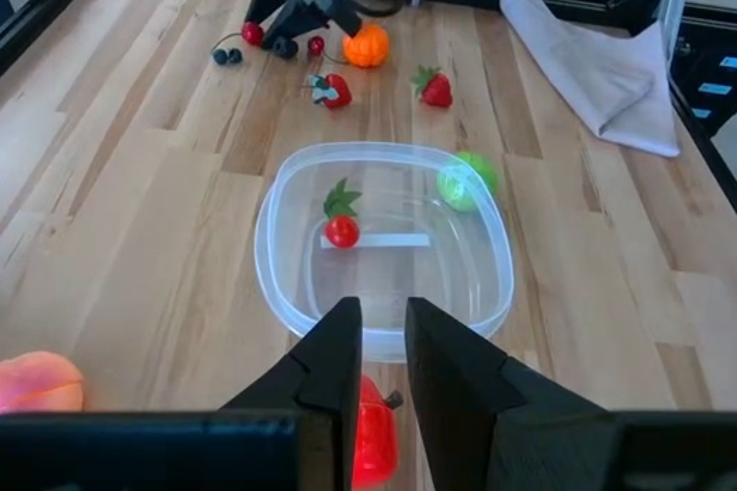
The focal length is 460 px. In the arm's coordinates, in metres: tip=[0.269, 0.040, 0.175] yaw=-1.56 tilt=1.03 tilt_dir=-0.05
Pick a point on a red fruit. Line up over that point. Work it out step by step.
Red fruit: pixel (374, 438)
Where the gripper would land: (336, 485)
Error right in the image ~ 0.018 m
Error up in the image ~ 0.019 m
Image right, in the arm's axes = (cos(yaw), sin(yaw)) = (cos(-1.56), sin(-1.56)) = (0.011, -1.000)
Image up, in the arm's axes = (-sin(yaw), cos(yaw)) = (1.000, 0.011)
Move = error right * image right + error up * image up = 0.018 * (0.011, -1.000) + 0.019 * (1.000, 0.011) = (0.019, -0.018) m
New position = tip + move = (0.269, 0.040) + (0.019, -0.018) = (0.288, 0.022) m
Length of the move = sqrt(0.019**2 + (-0.018)**2) = 0.026 m
Lined up before the move (within 0.02 m)? 0.026 >= 0.02, so no
